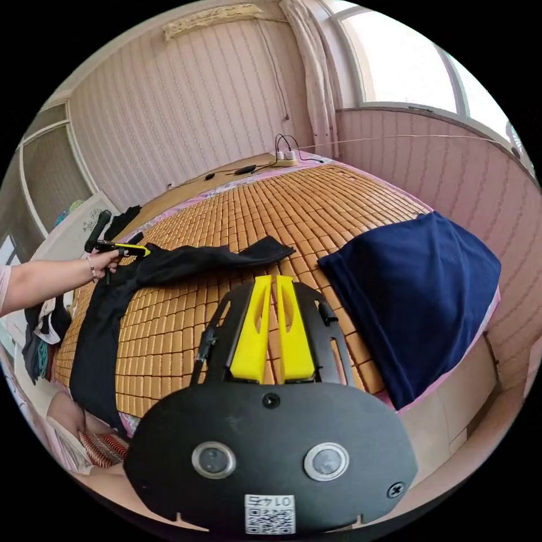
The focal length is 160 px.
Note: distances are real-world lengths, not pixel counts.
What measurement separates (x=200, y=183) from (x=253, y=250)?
1106 millimetres

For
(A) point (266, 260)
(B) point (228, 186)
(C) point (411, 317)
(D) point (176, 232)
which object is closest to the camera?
(C) point (411, 317)

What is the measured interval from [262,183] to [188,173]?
128.1 centimetres

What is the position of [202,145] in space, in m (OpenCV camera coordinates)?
(-0.684, -1.270, 1.152)

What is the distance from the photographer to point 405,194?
1.106 ft

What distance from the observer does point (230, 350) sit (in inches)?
2.57

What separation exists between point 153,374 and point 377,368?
31.1 cm

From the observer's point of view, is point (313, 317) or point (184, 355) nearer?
point (313, 317)

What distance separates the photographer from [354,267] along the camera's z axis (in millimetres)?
195

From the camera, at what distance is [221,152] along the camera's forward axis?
124.3 cm

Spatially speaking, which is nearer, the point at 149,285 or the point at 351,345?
the point at 351,345

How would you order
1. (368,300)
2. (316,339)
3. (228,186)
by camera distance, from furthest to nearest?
(228,186) > (368,300) > (316,339)

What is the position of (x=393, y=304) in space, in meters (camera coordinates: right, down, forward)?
(0.130, 0.031, 0.139)

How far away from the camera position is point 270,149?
1314 millimetres

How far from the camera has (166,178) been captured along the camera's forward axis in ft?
4.188

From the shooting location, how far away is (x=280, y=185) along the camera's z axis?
0.551 metres

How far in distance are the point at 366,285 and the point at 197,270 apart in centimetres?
28.4

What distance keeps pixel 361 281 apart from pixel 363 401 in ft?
0.550

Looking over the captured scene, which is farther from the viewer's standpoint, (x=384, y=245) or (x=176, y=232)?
(x=176, y=232)

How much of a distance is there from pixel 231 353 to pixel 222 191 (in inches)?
31.99

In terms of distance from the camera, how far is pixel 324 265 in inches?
9.19

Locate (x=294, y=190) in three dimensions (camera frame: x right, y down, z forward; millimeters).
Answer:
(75, -284, 482)

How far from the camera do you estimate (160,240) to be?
503 mm
